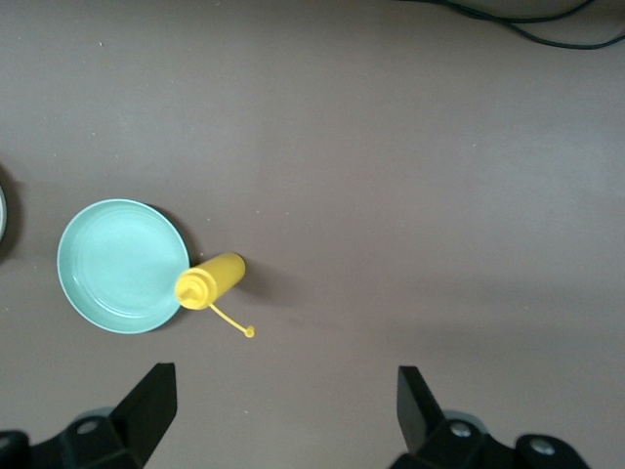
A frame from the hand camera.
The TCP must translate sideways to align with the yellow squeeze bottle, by 111mm left.
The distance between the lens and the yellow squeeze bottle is 411mm.
